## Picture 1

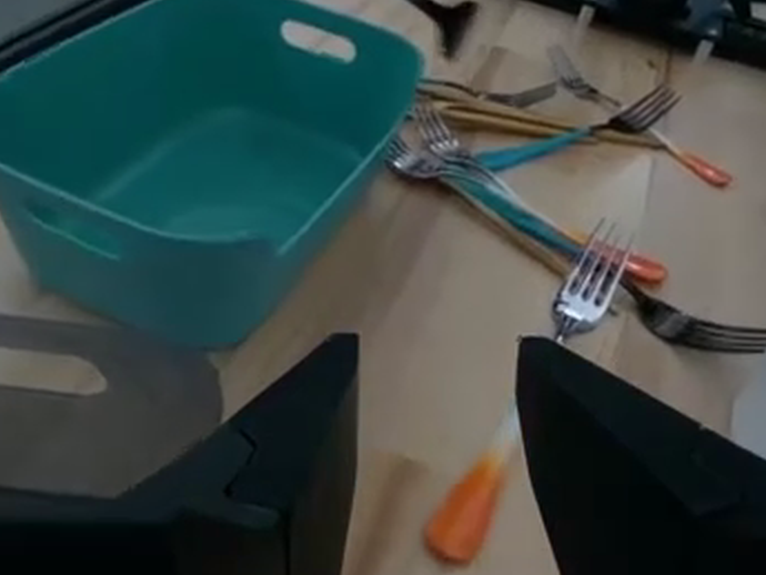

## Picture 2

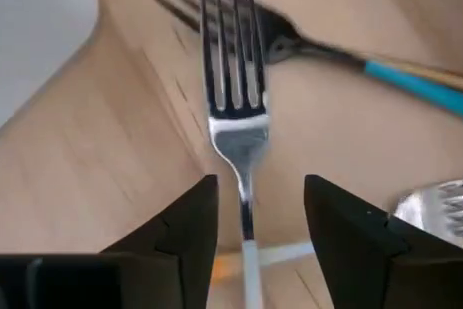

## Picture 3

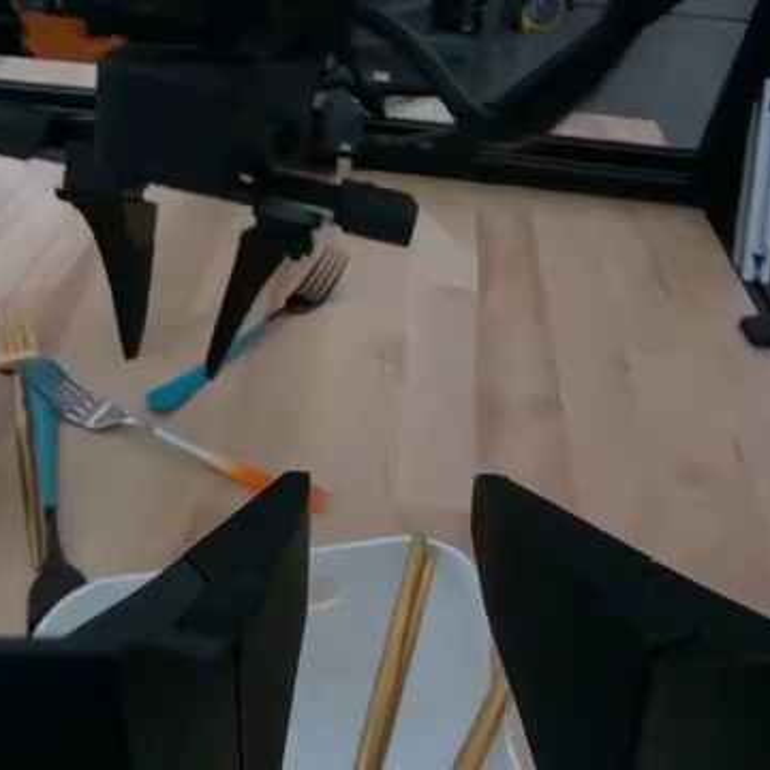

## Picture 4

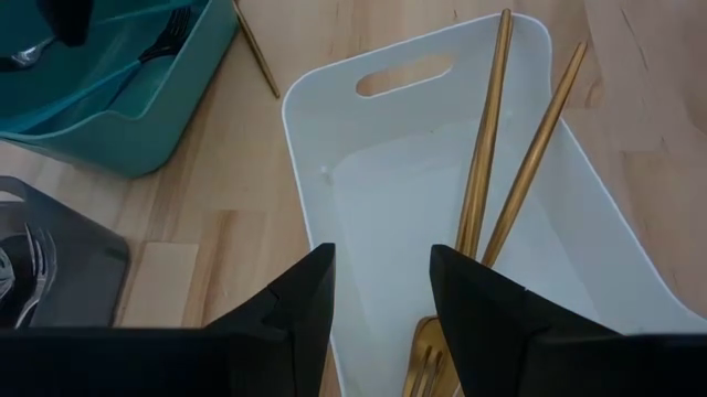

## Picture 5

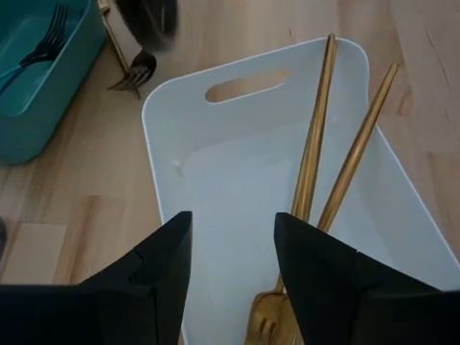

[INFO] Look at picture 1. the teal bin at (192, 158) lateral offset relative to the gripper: 12.0 centimeters left
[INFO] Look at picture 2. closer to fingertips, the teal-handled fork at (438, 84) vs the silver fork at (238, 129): the silver fork
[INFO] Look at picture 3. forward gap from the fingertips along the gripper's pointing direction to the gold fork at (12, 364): 28.0 centimeters
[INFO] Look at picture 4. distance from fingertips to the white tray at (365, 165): 14.7 centimeters
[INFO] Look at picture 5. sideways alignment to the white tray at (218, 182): 0.4 centimeters left
